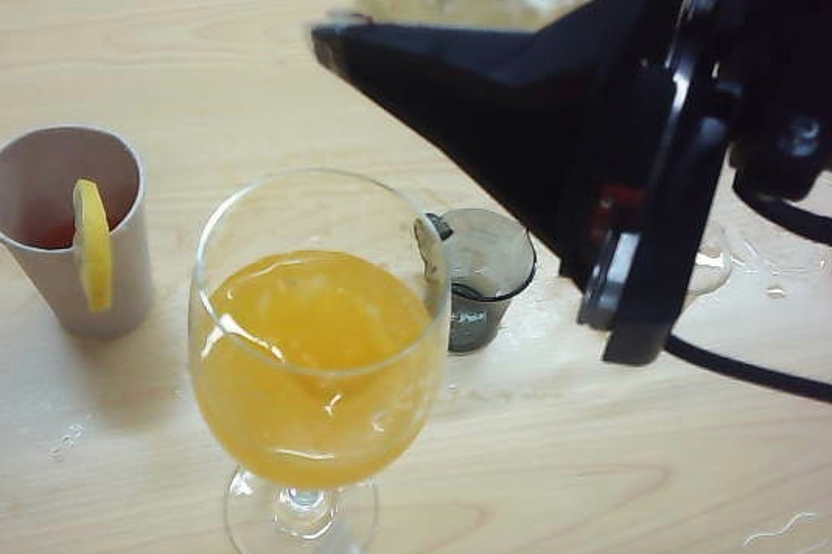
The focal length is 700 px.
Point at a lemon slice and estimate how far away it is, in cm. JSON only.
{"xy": [90, 243], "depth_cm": 27.1}
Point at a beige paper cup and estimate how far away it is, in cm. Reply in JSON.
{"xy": [28, 178], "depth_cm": 34.3}
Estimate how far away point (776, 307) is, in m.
0.431
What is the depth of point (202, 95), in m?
0.484
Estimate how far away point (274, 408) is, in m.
0.185
